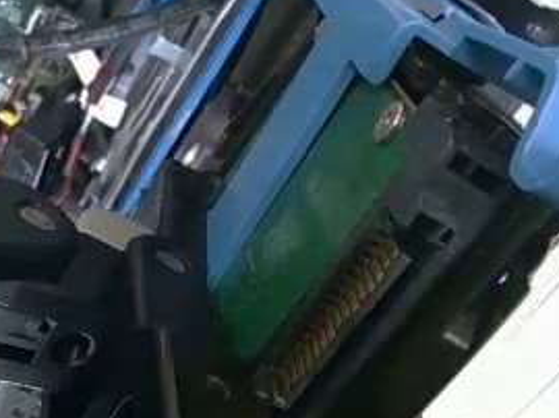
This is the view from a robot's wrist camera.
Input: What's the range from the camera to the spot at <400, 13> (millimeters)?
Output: approximately 115 mm
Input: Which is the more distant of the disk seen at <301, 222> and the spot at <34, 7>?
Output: the spot at <34, 7>
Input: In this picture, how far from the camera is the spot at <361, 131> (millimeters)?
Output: approximately 112 mm
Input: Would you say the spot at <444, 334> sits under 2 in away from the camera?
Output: no
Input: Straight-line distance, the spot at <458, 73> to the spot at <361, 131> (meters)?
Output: approximately 0.014 m
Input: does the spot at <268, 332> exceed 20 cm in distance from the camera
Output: no
